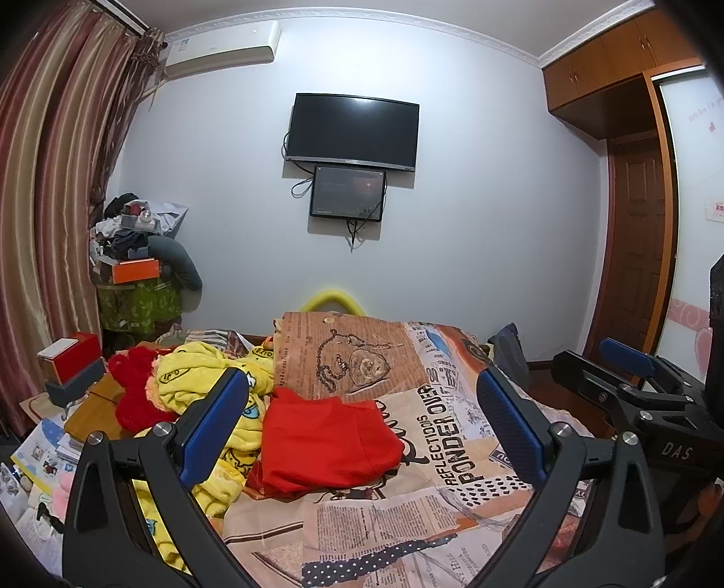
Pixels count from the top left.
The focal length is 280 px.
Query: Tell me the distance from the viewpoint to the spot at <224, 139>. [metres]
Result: 1.381 m
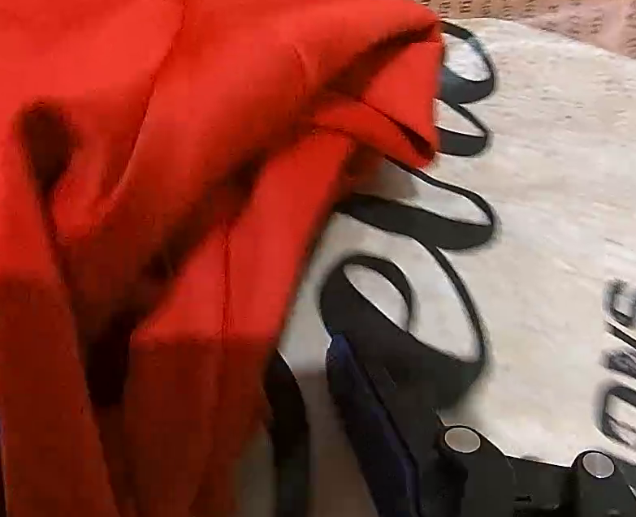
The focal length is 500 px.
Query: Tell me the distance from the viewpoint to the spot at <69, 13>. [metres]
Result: 0.144 m
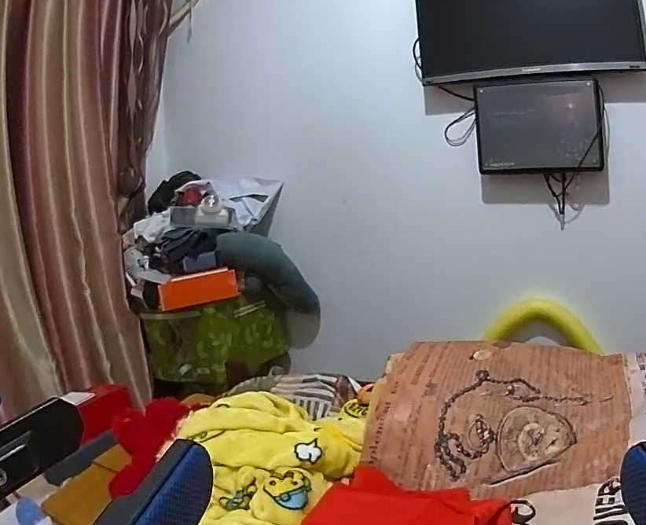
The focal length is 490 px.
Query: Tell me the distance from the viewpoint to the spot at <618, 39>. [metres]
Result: 1.151 m
